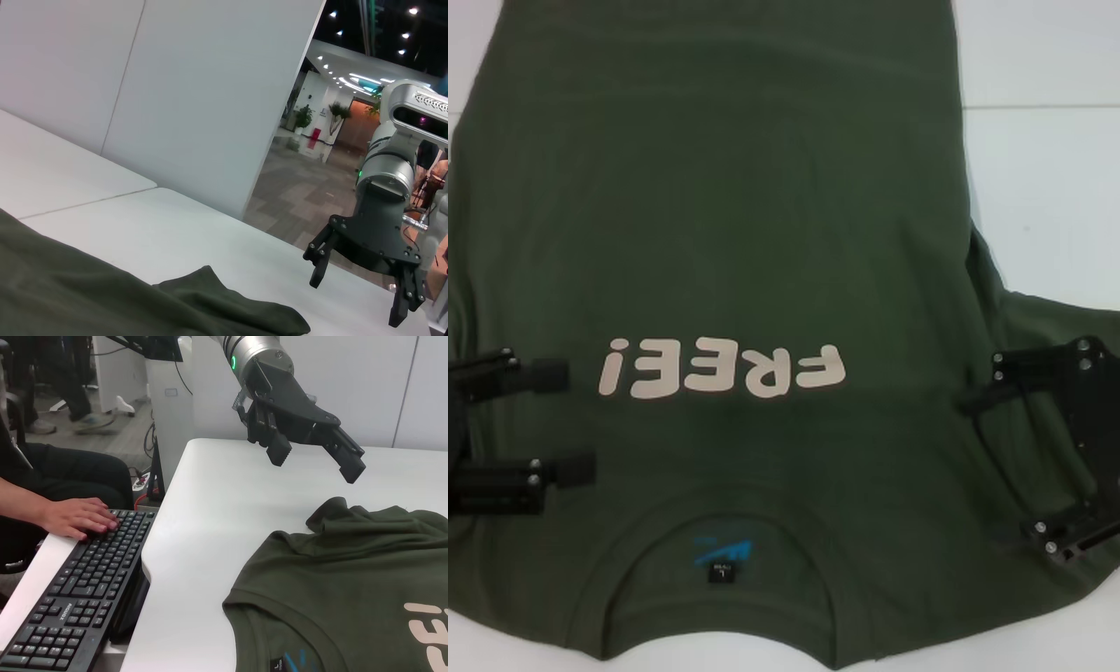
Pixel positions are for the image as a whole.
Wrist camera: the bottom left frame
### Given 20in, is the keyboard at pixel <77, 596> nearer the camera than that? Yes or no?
no

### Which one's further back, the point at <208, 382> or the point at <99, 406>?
the point at <99, 406>

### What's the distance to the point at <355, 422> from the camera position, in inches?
around 30.6in

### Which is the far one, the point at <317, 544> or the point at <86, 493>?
the point at <86, 493>

